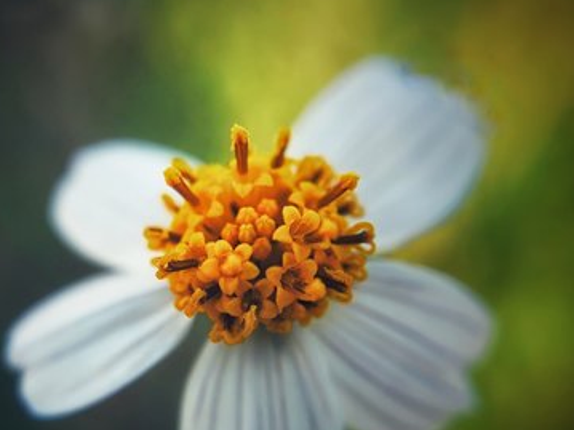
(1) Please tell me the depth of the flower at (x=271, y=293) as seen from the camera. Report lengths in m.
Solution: 0.059 m
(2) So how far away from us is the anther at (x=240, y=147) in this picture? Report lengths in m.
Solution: 0.061 m
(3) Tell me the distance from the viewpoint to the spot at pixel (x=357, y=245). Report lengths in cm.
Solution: 6.1 cm
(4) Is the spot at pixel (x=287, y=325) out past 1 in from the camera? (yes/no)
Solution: yes
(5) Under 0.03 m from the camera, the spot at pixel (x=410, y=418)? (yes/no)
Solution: no
